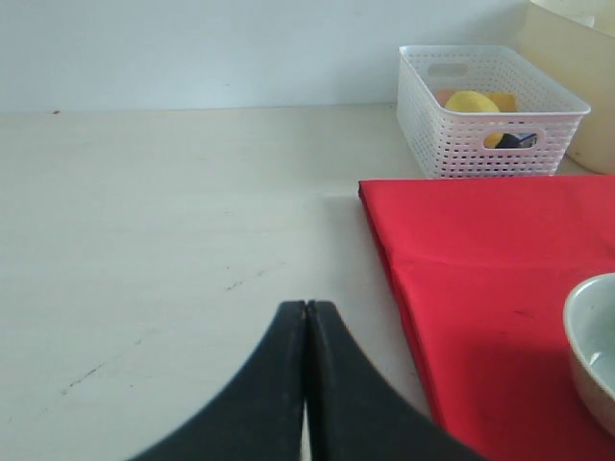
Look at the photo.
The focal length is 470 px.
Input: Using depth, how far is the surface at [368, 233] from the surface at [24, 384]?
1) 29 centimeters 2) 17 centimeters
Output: 1
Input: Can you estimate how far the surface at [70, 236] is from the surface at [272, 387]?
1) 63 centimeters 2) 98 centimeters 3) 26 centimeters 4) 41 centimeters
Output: 4
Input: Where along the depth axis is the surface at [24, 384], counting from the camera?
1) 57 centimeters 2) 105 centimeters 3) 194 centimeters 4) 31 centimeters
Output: 4
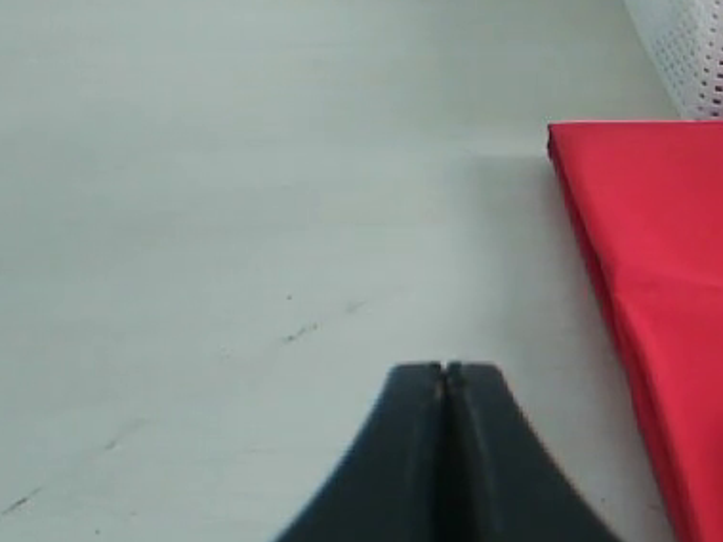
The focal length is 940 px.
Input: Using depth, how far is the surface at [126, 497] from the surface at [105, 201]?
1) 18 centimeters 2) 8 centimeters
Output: 1
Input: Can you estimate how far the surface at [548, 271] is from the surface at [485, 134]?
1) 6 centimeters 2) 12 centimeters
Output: 2
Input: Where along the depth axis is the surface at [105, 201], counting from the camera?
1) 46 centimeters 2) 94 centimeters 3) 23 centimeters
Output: 1
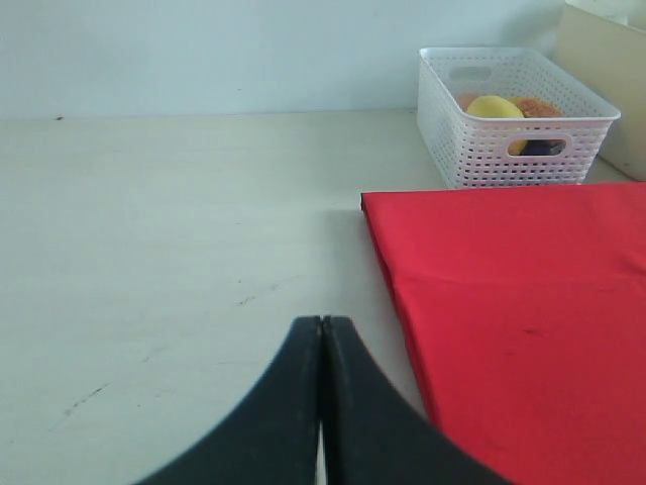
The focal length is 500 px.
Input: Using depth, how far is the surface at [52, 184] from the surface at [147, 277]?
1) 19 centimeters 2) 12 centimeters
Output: 1
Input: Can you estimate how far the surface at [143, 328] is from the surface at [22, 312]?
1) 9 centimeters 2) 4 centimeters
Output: 1
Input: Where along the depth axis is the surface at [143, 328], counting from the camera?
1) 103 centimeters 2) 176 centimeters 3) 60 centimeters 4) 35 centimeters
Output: 4
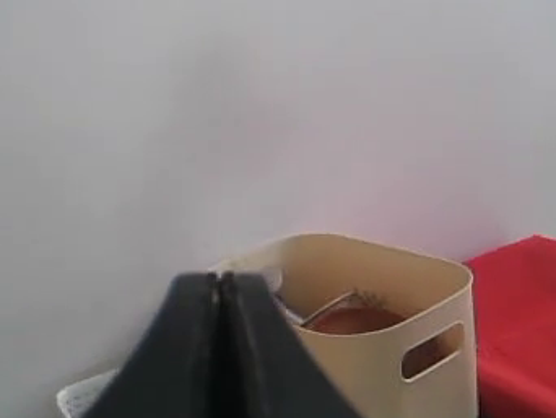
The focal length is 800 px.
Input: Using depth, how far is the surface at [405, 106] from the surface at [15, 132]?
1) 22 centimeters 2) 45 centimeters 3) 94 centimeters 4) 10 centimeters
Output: 2
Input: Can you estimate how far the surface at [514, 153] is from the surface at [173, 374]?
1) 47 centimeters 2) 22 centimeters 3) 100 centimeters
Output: 3
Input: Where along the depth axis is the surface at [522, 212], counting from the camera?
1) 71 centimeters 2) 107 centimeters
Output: 2
